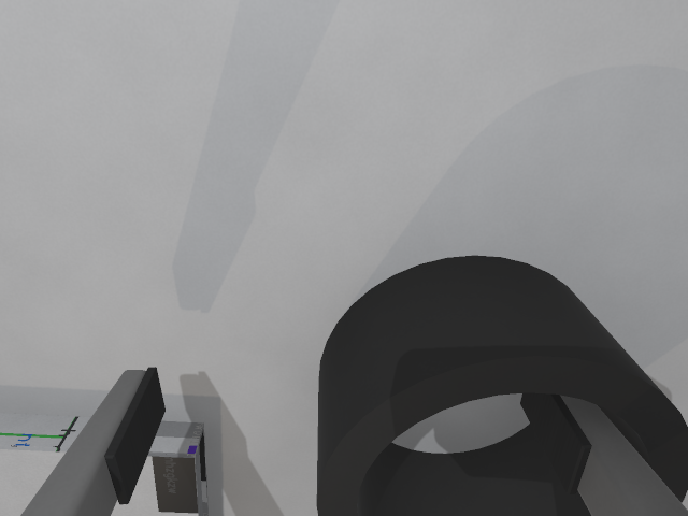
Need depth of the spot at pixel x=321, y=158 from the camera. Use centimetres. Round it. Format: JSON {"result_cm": 13}
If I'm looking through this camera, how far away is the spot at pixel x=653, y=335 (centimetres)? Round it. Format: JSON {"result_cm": 16}
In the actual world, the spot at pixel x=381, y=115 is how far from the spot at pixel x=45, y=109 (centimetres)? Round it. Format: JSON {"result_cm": 9}
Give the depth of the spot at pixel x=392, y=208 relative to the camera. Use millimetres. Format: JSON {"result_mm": 138}
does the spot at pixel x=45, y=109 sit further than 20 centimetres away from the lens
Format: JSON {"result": false}
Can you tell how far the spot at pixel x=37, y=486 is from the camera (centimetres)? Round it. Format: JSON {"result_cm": 17}
